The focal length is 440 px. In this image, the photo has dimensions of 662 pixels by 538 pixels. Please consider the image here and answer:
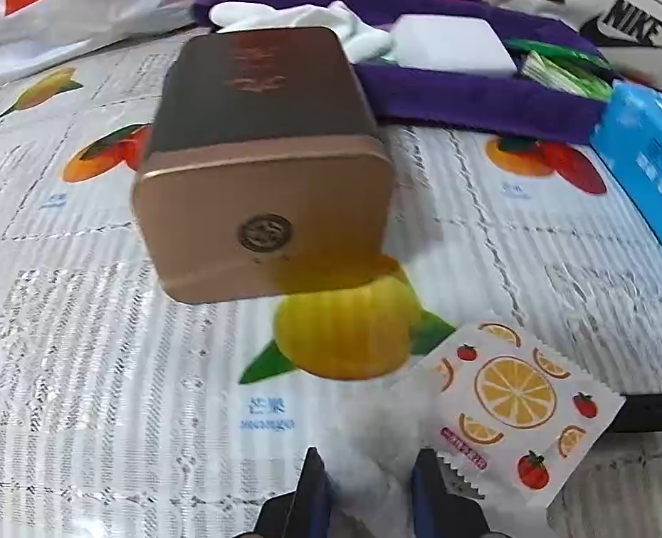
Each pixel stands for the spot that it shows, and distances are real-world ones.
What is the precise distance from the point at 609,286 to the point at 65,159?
1.009 ft

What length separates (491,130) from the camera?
0.248 meters

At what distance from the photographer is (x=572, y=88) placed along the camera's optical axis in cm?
28.5

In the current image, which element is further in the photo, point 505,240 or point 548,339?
point 505,240

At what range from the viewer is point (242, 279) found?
156mm

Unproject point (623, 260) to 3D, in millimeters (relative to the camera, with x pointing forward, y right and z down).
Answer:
(194, 152, -11)

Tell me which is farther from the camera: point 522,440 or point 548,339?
point 548,339

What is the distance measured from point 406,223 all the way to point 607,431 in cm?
12.2

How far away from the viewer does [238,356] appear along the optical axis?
0.147m

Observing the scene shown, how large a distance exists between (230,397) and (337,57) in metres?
0.140

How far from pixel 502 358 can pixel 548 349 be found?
2.1 cm

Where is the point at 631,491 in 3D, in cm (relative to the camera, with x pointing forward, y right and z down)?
(11.6, 10.9, 7.6)

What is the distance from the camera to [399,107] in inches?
9.31

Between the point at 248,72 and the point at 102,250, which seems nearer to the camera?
the point at 248,72

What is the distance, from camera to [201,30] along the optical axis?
36.3cm

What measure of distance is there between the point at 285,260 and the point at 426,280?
0.194ft

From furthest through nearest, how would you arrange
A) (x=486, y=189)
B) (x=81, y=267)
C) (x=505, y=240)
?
(x=486, y=189)
(x=505, y=240)
(x=81, y=267)

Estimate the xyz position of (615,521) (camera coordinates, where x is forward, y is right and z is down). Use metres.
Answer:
(0.109, 0.099, 0.084)

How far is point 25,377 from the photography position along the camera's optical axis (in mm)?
135

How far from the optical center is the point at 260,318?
15.8 centimetres

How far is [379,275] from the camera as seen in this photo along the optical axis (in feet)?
0.571

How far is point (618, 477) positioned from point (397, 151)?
7.47 inches

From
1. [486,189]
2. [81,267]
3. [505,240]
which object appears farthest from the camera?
[486,189]
